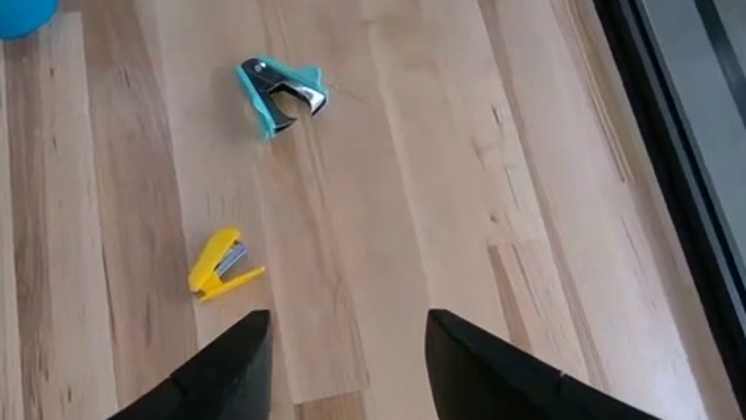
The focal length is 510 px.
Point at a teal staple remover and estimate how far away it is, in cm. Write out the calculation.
Location: (268, 78)
Endpoints: (252, 102), (320, 74)
Size in pixels = sqrt((320 - 252)^2 + (102 - 74)^2) = 74 px
Physical size ≈ 4.4 cm
Distance from the camera = focal length * physical size / size in pixels = 510 * 4.4 / 74 = 30.3 cm
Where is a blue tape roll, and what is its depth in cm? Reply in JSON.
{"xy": [5, 13], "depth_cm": 28.2}
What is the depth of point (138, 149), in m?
0.295
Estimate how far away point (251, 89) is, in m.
0.300
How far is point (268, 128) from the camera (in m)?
0.292
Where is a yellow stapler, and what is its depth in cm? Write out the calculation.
Location: (226, 250)
Endpoints: (189, 287), (246, 248)
Size in pixels = sqrt((246 - 189)^2 + (287 - 248)^2) = 69 px
Physical size ≈ 3.8 cm
Distance from the camera = focal length * physical size / size in pixels = 510 * 3.8 / 69 = 28.1 cm
